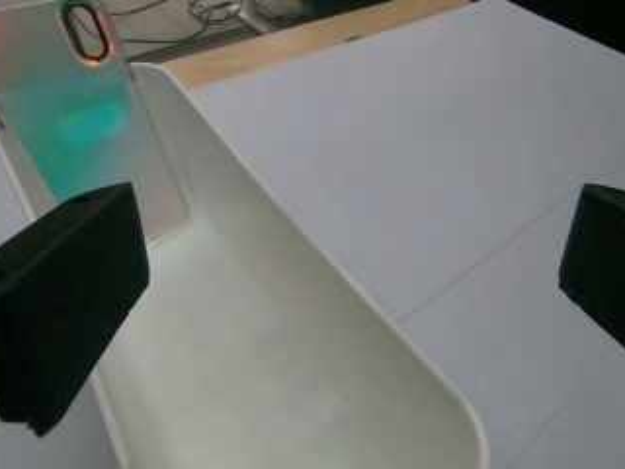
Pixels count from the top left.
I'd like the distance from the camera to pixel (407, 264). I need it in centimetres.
29.1 centimetres

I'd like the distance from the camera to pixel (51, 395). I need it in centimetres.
6.3 centimetres

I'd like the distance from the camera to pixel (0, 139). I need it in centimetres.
20.8 centimetres

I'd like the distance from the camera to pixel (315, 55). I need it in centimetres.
47.4 centimetres

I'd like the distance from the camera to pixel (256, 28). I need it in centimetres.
198.5 centimetres

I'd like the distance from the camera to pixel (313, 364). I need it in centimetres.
23.5 centimetres

